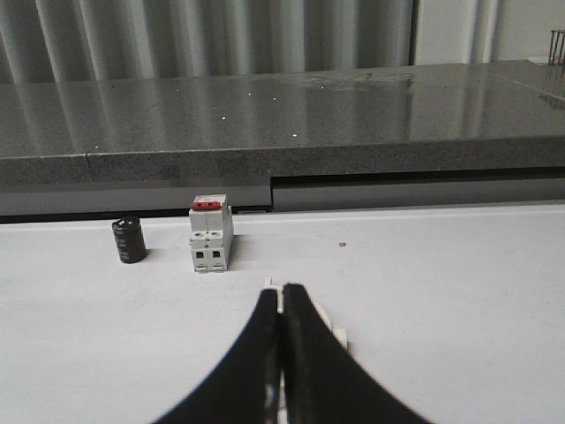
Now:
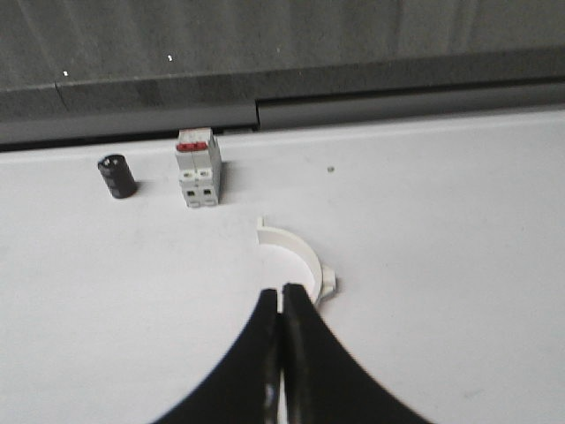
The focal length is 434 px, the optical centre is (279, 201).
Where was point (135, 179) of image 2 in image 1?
[146, 246]
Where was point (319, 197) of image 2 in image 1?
[330, 267]
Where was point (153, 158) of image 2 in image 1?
[166, 229]
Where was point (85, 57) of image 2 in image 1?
[116, 138]
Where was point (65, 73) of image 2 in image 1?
[96, 147]
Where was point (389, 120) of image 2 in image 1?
[401, 206]
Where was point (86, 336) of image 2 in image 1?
[69, 389]
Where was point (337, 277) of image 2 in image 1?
[349, 341]
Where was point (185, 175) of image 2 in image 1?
[197, 234]
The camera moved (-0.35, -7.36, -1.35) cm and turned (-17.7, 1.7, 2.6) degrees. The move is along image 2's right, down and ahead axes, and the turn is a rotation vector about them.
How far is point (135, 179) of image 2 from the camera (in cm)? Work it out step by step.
Match in image 1: (146, 246)
Lens distortion: small
Corrected for the turn = (146, 246) rotated by (17.7, -1.7, -2.6) degrees = (129, 117)
Parallax in y = 117 - 179 = -62 px
Pixels from centre = 117 - 201 = -84 px
Depth = (focal length · move down - pixels from centre · move ahead) / parallax = (434 · (-7.36) - (-84) · (-1.35)) / (-62) = (-3194.24 - 113.4) / (-62) = -3307.64 / (-62) = 53.3 cm
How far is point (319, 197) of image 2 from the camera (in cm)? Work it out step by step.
Match in image 1: (330, 267)
Lens distortion: small
Corrected for the turn = (330, 267) rotated by (17.7, -1.7, -2.6) degrees = (317, 130)
Parallax in y = 130 - 197 = -67 px
Pixels from centre = 130 - 201 = -71 px
Depth = (focal length · move down - pixels from centre · move ahead) / parallax = (434 · (-7.36) - (-71) · (-1.35)) / (-67) = (-3194.24 - 95.85) / (-67) = -3290.09 / (-67) = 49.1 cm
